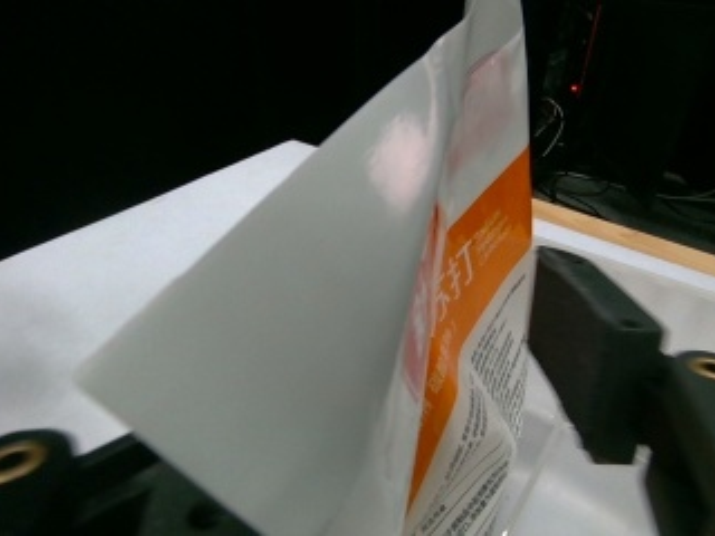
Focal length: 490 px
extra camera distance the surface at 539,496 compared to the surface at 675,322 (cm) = 3.2
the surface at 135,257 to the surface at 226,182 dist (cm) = 12.5
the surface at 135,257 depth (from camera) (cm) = 36.9
